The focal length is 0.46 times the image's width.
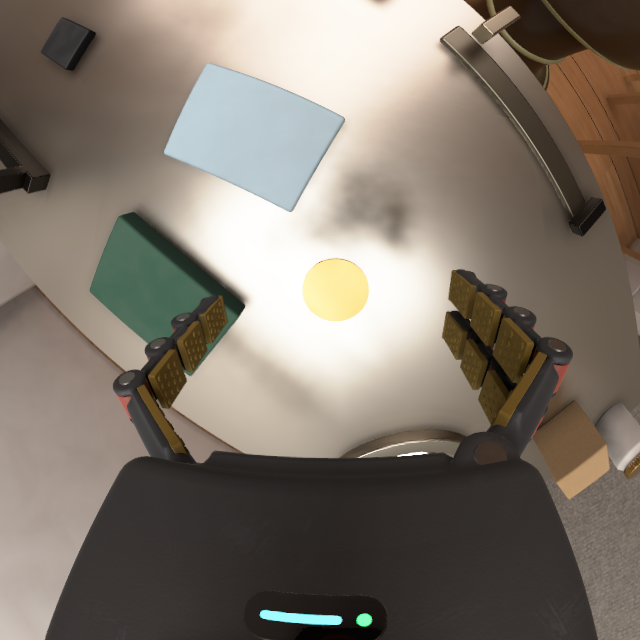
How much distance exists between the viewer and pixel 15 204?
21.8 cm

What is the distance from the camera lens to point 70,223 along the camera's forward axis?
0.772 ft

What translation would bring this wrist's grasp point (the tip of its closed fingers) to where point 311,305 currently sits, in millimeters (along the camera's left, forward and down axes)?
(17, 98, -5)

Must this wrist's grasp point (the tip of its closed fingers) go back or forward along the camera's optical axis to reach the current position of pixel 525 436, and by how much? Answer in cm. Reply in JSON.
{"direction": "back", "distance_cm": 11.1}

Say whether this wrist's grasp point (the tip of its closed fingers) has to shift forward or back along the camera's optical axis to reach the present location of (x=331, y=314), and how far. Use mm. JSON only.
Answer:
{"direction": "forward", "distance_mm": 102}

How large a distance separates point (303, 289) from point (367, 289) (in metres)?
0.057

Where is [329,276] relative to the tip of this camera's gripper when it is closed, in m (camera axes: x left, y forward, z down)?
(0.001, 0.085, -0.030)

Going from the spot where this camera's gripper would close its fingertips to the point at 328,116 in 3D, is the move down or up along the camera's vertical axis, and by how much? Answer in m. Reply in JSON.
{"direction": "up", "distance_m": 0.146}

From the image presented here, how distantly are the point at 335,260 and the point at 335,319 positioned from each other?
57mm

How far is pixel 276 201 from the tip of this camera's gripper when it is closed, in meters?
0.110

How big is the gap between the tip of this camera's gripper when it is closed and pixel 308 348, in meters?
0.131

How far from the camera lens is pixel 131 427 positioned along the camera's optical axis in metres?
1.225

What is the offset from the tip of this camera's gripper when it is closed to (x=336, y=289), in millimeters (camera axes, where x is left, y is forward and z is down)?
(-6, 90, -19)

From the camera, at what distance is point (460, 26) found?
0.139 m

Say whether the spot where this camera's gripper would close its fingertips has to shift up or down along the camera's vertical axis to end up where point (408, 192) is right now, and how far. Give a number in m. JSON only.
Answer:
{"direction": "up", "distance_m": 0.096}

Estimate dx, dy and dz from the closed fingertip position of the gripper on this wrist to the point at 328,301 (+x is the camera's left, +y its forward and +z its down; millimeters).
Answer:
(1, 96, -8)

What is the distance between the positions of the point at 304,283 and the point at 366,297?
57 mm

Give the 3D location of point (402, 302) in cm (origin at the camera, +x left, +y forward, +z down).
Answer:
(-7.6, 26.4, -1.6)

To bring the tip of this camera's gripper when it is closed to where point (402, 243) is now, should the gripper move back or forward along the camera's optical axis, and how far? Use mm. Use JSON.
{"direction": "forward", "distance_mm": 70}

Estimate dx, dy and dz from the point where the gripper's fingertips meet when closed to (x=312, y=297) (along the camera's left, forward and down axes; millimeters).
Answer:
(16, 95, -12)
